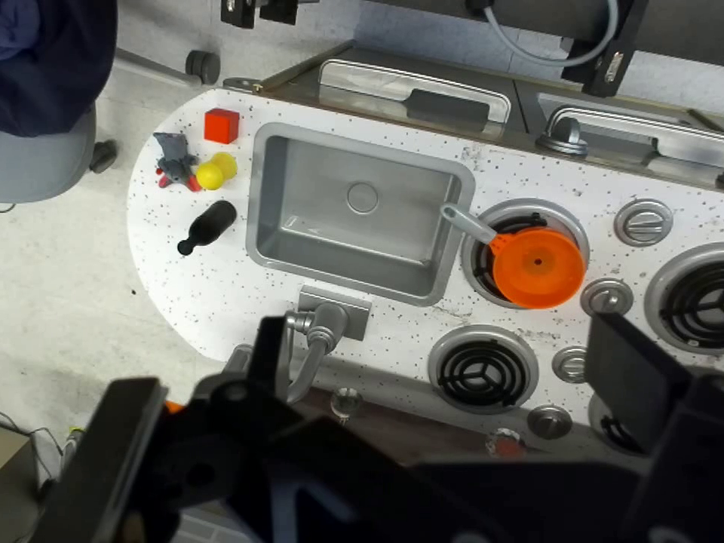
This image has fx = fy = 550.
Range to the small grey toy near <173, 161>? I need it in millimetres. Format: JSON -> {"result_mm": 631}
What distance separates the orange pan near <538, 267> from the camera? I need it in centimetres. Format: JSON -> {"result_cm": 59.3}
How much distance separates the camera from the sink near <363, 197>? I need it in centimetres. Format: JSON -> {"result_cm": 70.0}
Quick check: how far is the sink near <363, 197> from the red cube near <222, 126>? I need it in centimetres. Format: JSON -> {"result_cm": 19.6}
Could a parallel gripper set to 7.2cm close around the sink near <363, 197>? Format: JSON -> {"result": false}
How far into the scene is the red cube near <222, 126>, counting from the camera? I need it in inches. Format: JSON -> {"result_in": 23.5}
